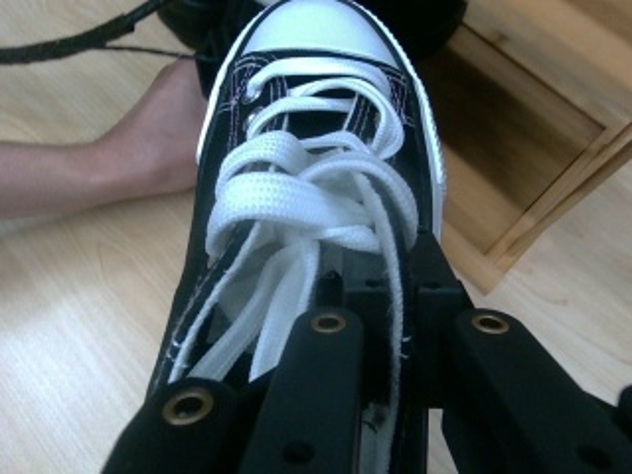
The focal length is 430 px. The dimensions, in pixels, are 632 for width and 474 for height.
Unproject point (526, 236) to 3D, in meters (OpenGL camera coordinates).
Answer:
(0.149, 0.001, -0.295)

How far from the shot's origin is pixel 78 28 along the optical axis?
40.1 centimetres

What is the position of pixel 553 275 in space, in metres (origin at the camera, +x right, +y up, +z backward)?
(0.184, -0.030, -0.319)

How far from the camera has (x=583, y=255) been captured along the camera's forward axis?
327 mm

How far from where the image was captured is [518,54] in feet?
1.330

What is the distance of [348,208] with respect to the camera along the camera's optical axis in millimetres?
98

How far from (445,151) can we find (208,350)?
30.6 cm

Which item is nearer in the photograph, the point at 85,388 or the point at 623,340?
the point at 85,388

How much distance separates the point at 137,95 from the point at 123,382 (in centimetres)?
23.5

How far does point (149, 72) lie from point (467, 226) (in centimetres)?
30.2

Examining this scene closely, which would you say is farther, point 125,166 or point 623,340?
point 623,340

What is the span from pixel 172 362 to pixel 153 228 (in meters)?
0.247

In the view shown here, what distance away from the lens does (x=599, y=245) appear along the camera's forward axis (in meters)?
0.331

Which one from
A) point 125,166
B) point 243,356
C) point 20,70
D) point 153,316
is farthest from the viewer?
point 20,70

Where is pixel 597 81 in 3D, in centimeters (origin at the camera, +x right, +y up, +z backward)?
(10.6, 5.8, -15.4)

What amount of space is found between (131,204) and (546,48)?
28.8 cm

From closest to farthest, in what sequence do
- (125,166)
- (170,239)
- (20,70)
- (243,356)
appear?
(243,356) → (125,166) → (170,239) → (20,70)

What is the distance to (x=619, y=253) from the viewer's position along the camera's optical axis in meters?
0.329

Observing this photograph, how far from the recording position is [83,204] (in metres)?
0.278

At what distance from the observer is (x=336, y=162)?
0.317 feet

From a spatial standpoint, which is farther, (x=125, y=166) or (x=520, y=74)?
(x=520, y=74)

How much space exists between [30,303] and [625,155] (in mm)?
365

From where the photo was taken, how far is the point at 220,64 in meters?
0.250
